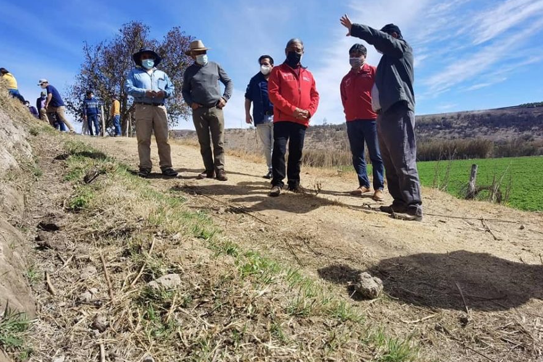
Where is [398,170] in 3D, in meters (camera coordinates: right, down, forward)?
(1.64, -0.14, 4.37)

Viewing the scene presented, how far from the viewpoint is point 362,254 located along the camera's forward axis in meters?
3.39

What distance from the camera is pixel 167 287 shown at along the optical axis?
80.8 inches

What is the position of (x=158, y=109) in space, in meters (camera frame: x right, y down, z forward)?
(-1.91, -1.21, 5.73)

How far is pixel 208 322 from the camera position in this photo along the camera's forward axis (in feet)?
6.15

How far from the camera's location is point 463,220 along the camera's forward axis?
16.2ft

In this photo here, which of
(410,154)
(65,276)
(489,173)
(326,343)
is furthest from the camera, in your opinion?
(489,173)

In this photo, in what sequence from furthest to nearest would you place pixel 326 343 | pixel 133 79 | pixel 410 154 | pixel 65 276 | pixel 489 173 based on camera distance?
pixel 489 173 → pixel 133 79 → pixel 410 154 → pixel 65 276 → pixel 326 343

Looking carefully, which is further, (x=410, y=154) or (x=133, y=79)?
(x=133, y=79)

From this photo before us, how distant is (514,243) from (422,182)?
13.2 metres

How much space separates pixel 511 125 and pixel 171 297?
267 ft

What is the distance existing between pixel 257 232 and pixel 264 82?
353 cm

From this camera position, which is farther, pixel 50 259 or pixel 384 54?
pixel 384 54

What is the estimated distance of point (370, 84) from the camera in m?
5.46

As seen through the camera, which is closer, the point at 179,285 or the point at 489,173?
the point at 179,285

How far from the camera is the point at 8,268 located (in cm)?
184

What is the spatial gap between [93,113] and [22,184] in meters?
13.6

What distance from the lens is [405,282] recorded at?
296 centimetres

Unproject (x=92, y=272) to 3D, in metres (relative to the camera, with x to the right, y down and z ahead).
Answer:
(-1.17, 0.60, 2.22)

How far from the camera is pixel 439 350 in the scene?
2174 millimetres

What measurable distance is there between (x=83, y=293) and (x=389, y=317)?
6.78ft

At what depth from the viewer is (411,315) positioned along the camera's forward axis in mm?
2525

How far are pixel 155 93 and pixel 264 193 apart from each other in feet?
7.88
